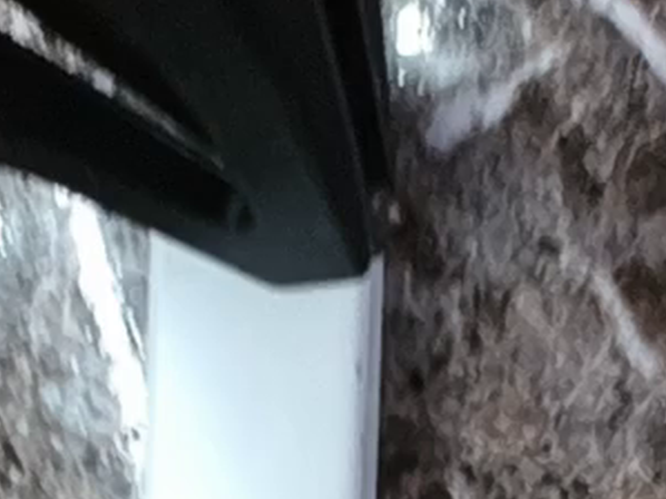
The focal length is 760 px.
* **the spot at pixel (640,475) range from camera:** 10.7 cm.
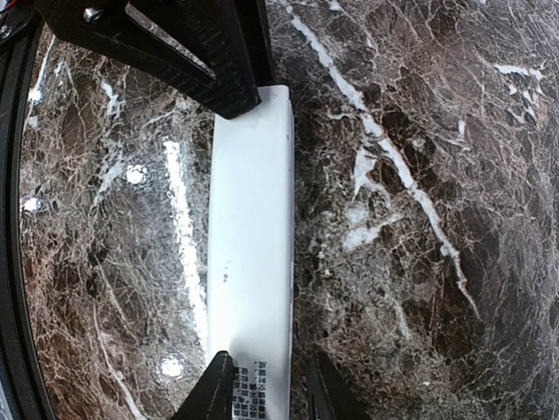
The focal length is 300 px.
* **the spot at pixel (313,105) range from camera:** 13.3 cm.
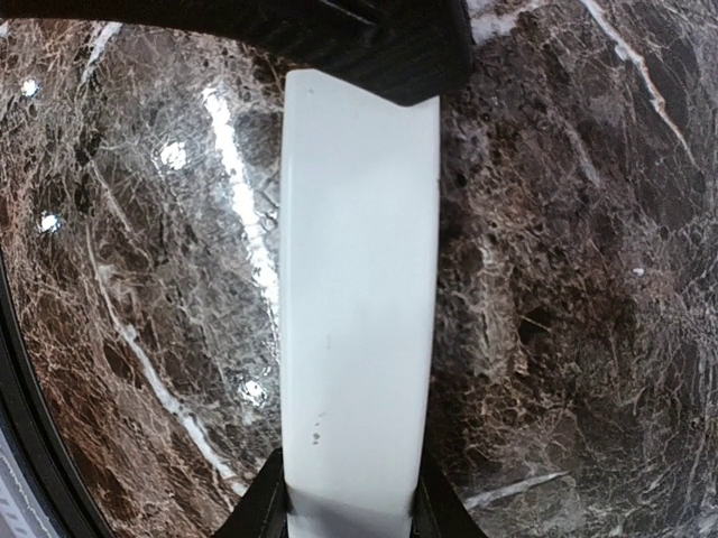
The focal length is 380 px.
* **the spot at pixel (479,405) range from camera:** 9.1 cm.
